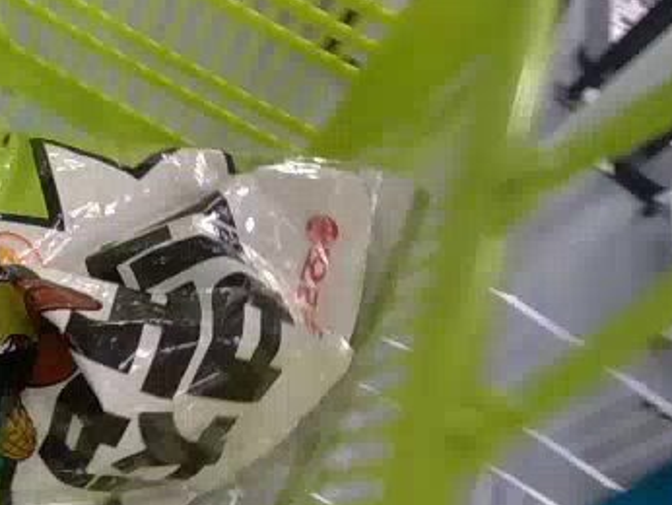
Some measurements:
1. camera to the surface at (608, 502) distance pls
0.35 m
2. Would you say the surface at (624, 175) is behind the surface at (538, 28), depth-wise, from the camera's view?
yes
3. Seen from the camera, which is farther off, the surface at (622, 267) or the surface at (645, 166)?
the surface at (645, 166)
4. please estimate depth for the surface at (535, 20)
0.24 m
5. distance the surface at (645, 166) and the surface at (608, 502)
2.28 m
